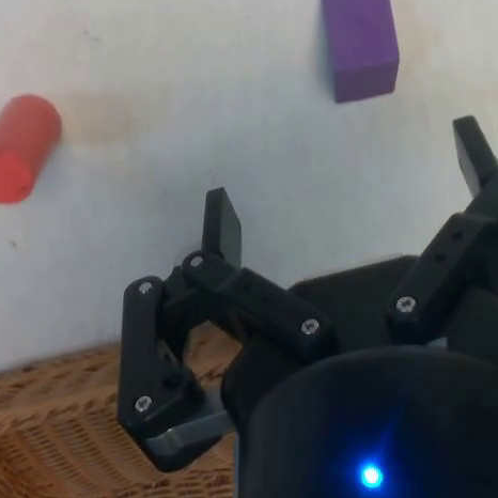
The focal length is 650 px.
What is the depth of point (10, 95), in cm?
32.5
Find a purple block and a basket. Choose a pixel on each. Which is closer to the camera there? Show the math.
Purple block: at (358, 21), depth ≈ 28.9 cm
Basket: at (31, 438), depth ≈ 46.0 cm
Compare the depths: 28.9 < 46.0
Closer to the camera: purple block
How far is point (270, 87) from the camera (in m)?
0.323
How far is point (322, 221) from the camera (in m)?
0.371
